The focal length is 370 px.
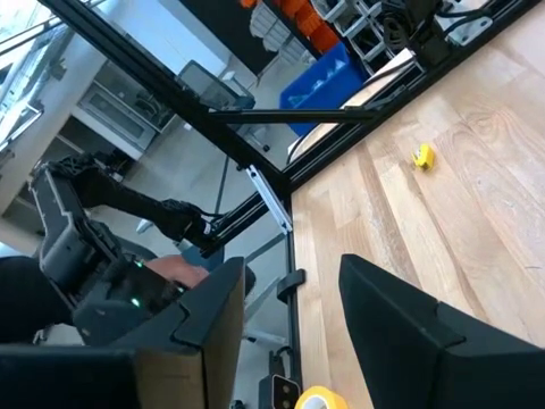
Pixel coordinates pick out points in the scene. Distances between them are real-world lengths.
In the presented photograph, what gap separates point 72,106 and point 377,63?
439.1 cm

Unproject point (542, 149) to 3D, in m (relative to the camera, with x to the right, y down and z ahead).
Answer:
(0.294, -0.060, 0.413)

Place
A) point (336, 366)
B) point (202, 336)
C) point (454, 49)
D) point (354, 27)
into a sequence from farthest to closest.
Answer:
point (354, 27) → point (454, 49) → point (336, 366) → point (202, 336)

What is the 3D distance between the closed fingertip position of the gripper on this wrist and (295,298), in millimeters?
478

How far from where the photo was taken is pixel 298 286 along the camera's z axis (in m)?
0.58

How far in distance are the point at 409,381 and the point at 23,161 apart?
612.4 cm

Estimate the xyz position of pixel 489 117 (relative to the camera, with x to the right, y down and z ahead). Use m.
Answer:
(0.285, -0.114, 0.495)

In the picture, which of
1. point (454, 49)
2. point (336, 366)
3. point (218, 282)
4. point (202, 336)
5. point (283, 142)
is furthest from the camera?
point (283, 142)

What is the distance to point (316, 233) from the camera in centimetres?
62.6

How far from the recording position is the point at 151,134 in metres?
5.34

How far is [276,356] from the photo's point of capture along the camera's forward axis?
488 millimetres

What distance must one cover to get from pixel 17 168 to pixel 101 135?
4.098ft

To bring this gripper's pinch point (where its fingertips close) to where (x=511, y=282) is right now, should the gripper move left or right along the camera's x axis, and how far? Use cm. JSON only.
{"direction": "right", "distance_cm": 22.0}

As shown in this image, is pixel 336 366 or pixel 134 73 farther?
pixel 134 73

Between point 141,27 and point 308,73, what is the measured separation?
10.788 feet

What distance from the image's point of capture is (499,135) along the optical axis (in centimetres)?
46.6

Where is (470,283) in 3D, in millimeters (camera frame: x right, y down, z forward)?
(203, 81, 384)

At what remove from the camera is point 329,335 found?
0.48m

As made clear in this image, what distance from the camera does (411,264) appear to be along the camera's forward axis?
451mm

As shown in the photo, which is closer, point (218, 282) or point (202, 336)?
point (202, 336)

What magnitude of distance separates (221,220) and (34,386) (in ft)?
2.83

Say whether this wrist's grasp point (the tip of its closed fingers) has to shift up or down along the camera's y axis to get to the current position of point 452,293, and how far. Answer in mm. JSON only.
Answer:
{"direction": "down", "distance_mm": 74}

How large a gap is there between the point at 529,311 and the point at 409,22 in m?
0.44

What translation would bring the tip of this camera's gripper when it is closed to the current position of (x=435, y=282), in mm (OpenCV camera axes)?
(174, 67, 304)

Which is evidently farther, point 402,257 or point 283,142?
point 283,142

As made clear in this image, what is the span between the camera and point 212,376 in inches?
2.55

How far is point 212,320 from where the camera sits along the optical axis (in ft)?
0.21
